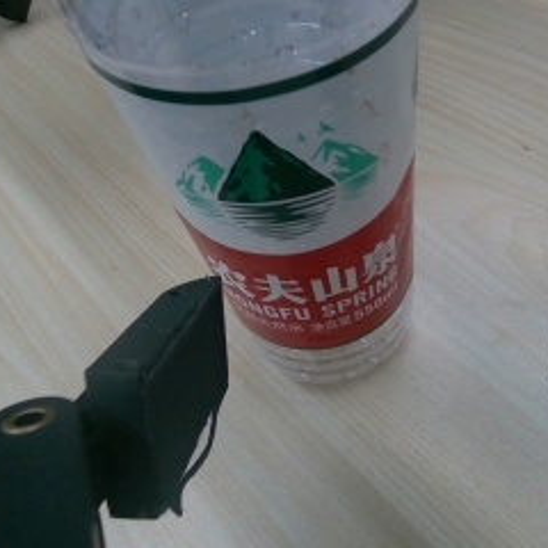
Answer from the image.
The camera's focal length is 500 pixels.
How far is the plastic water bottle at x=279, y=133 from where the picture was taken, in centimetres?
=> 8 cm.
